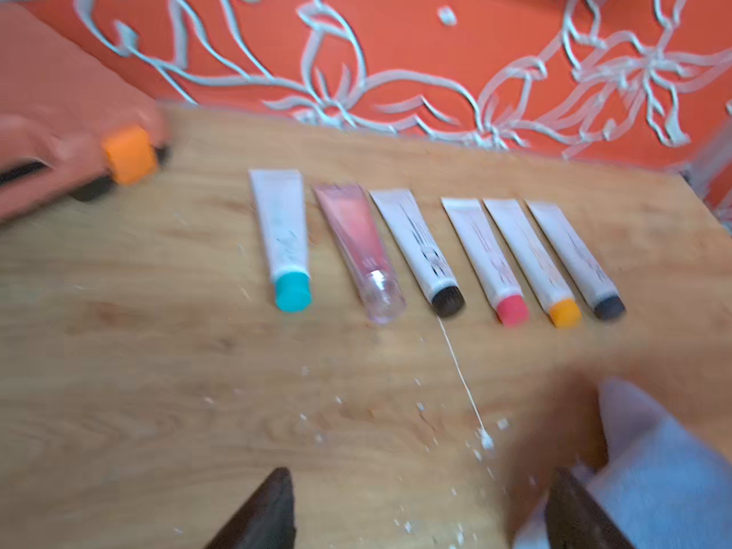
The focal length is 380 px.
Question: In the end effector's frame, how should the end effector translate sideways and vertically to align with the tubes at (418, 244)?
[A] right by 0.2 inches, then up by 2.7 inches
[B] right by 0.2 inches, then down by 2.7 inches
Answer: B

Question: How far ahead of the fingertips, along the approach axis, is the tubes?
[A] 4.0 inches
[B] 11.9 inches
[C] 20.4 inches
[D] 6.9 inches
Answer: B

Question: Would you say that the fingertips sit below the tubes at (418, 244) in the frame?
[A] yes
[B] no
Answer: A

